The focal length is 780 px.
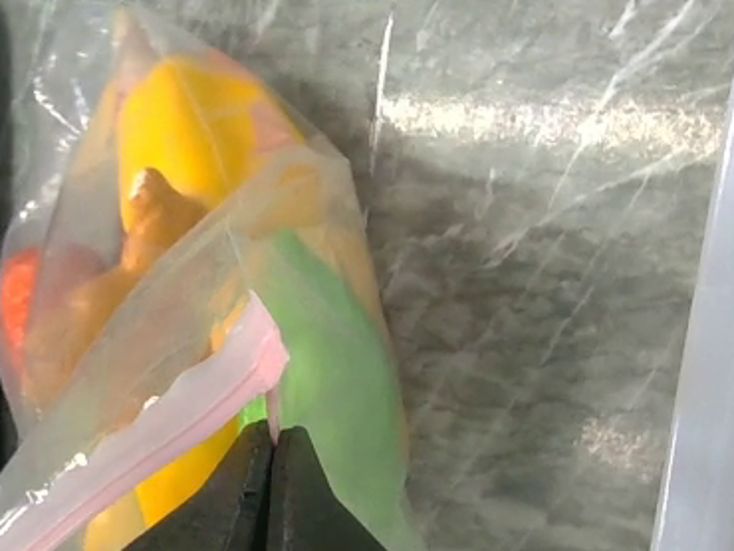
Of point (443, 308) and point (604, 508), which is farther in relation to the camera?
point (443, 308)

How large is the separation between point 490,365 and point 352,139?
4.38 inches

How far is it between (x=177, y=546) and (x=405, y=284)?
0.809ft

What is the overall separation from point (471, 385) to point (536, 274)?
52 mm

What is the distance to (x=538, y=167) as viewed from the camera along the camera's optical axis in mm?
293

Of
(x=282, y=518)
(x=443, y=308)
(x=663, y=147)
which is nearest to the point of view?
(x=282, y=518)

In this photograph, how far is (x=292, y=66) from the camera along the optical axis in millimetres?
349

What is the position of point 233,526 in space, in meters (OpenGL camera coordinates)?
(-0.016, -0.030, -0.091)

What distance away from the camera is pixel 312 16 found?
13.45 inches

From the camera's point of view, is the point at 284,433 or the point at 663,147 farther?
the point at 663,147

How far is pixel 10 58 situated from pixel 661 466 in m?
0.417

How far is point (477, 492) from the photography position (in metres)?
0.314

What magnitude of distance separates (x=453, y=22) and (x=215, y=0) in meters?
0.126

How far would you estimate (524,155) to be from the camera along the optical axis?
0.296m

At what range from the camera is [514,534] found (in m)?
0.306

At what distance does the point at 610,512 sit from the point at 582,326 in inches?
2.73

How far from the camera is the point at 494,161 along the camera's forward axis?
30.2 cm

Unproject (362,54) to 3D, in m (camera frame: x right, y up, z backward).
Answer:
(-0.003, 0.090, -0.330)

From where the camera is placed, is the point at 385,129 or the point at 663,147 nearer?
the point at 663,147

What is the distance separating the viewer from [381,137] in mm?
328

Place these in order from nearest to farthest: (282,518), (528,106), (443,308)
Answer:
(282,518)
(528,106)
(443,308)

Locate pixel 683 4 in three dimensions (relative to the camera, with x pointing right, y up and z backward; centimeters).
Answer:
(10.0, 8.6, -26.5)

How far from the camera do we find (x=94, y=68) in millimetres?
421
